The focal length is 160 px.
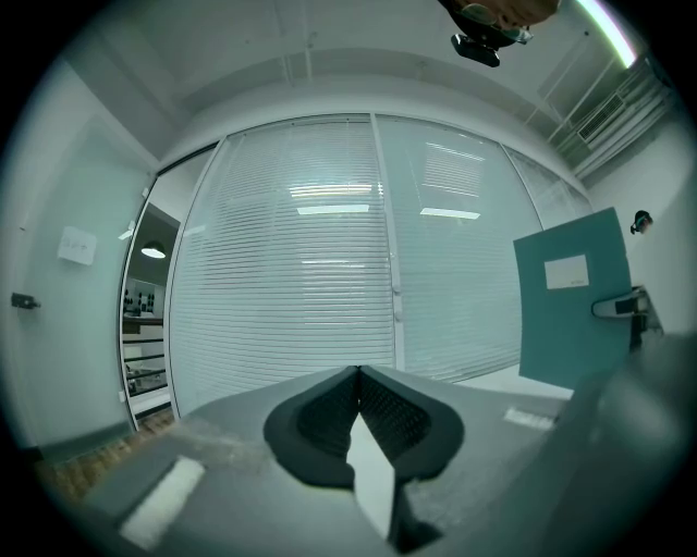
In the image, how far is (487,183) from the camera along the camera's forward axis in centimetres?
72.8

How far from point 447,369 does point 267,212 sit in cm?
100.0

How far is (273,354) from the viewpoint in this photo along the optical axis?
541 mm

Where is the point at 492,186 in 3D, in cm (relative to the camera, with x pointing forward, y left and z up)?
(72.5, -85.8, 56.5)

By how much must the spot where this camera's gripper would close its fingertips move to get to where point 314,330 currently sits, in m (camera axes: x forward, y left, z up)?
(0.453, 0.137, -0.126)

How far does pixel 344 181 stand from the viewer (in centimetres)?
71.0

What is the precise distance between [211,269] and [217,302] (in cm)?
16.3

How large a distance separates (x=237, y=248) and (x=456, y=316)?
0.955m

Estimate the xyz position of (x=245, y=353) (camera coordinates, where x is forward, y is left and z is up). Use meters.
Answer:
(0.538, 0.402, -0.281)

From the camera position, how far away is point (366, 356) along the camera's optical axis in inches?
21.33

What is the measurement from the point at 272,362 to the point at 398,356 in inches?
17.80

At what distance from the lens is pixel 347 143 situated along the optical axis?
78.2 cm

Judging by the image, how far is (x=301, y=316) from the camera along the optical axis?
0.574 meters

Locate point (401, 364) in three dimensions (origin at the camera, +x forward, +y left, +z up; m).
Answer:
(0.523, -0.177, -0.298)

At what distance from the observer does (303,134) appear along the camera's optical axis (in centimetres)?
81.4

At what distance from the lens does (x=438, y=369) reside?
0.527m

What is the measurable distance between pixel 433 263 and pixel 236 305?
807 mm

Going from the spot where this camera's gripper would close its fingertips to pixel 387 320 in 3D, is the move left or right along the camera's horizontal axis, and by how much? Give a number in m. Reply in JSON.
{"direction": "right", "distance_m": 0.123}

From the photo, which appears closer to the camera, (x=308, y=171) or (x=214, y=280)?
(x=214, y=280)

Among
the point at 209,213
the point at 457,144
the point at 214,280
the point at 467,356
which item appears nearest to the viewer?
the point at 467,356

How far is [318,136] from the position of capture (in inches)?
31.66

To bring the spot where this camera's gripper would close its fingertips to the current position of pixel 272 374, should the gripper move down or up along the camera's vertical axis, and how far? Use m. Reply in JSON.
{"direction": "down", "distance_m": 0.296}

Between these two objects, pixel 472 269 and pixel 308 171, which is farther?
pixel 308 171

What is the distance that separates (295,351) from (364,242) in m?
0.488

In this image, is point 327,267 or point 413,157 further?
point 413,157

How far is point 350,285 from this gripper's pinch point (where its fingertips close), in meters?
0.490

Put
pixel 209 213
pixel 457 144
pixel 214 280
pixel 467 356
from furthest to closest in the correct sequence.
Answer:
pixel 457 144 > pixel 209 213 > pixel 214 280 > pixel 467 356
